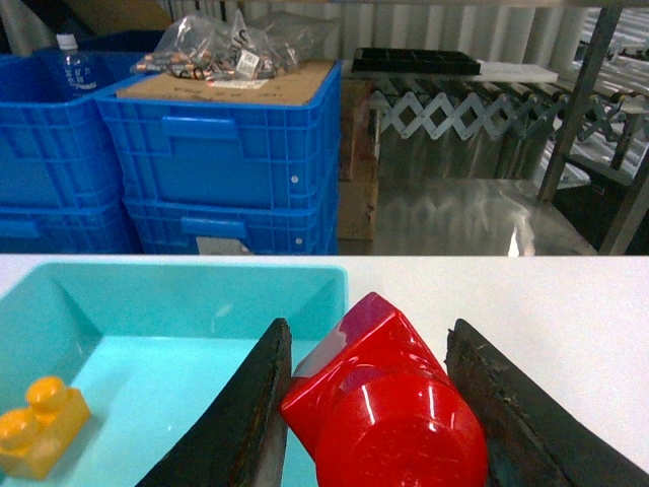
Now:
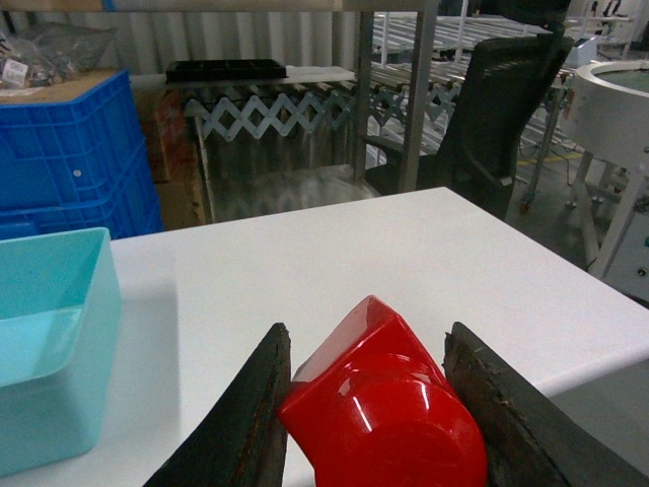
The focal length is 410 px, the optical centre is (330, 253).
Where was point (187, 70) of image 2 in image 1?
[374, 59]
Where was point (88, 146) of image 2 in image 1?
[311, 152]
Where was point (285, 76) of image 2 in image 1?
[477, 73]
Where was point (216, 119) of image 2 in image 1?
[397, 114]
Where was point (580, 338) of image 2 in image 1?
out of view
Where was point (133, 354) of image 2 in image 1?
hidden
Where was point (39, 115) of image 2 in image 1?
[276, 117]
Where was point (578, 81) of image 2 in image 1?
out of view
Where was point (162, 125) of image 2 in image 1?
[357, 121]
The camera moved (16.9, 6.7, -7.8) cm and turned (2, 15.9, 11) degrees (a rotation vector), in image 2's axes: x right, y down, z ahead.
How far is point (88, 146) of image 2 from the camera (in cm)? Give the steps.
Same point in image 1: (311, 152)
Lens distortion: small
Corrected for the turn = (311, 152) rotated by (-2, -15.9, -11) degrees = (175, 179)
Shift in x = 175 − 88 = 87 px
Pixels from centre = 175 − 330 = -155 px
Depth = (focal length × move right − pixels from centre × move ahead) / shift = (410 × 16.9 − (-155) × (-7.8)) / 87 = (6929 − 1209) / 87 = 5720 / 87 = 65.7 cm
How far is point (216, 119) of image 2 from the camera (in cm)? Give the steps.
Same point in image 1: (397, 114)
Lens distortion: small
Corrected for the turn = (397, 114) rotated by (-2, -15.9, -11) degrees = (257, 130)
Shift in x = 257 − 216 = 41 px
Pixels from centre = 257 − 330 = -73 px
Depth = (focal length × move right − pixels from centre × move ahead) / shift = (410 × 16.9 − (-73) × (-7.8)) / 41 = (6929 − 569.4) / 41 = 6359.6 / 41 = 155.1 cm
